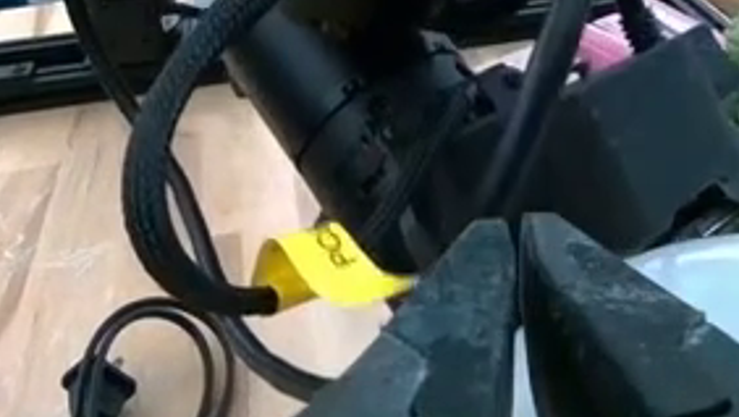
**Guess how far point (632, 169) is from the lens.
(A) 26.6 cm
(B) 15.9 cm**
B

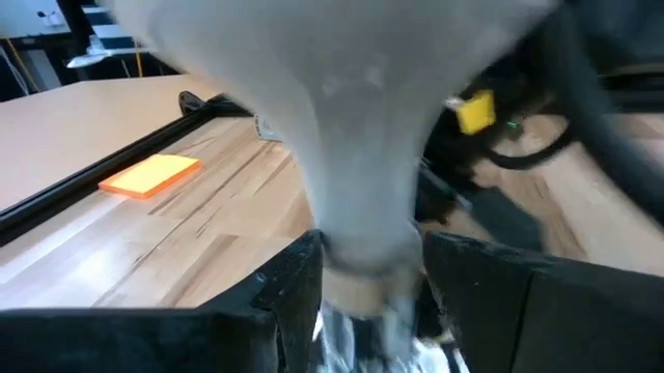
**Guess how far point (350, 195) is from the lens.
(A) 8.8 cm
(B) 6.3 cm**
A

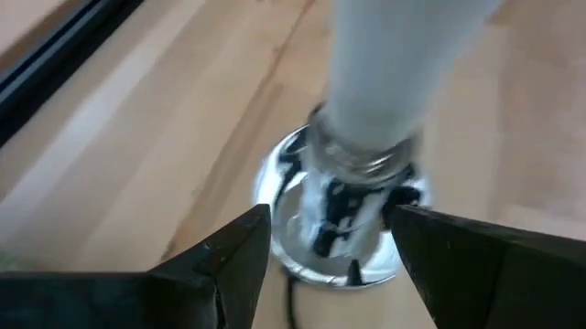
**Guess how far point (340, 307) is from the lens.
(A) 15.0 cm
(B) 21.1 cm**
A

